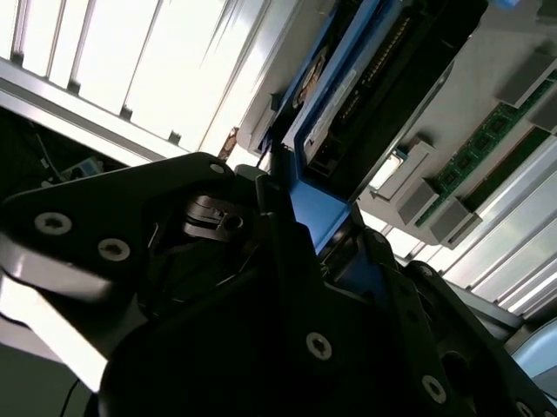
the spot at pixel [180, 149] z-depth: 27 centimetres
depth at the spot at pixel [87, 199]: 8 centimetres
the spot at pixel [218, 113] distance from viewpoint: 26 centimetres
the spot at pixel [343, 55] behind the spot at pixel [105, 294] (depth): 6 centimetres
